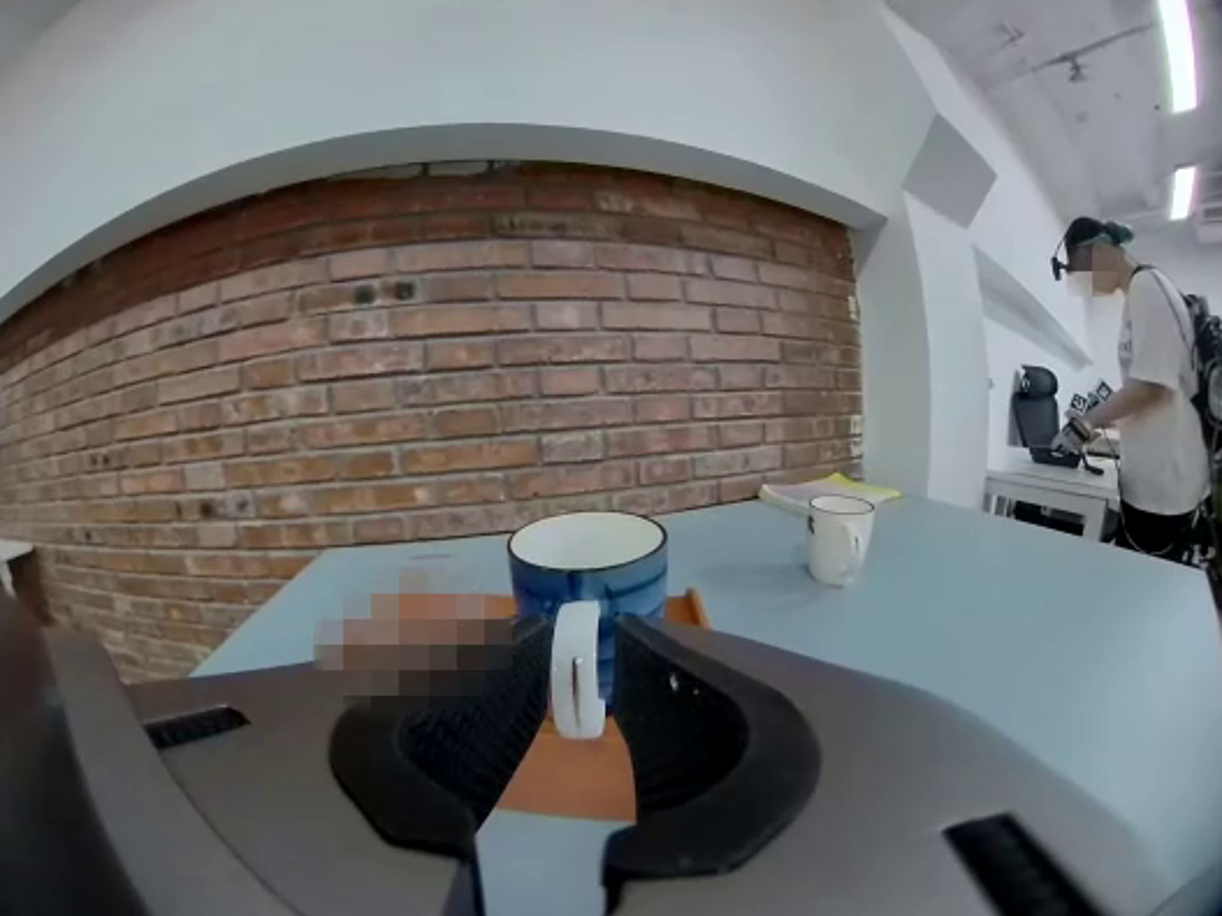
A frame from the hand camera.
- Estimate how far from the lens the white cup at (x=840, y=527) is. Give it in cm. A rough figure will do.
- 33 cm.
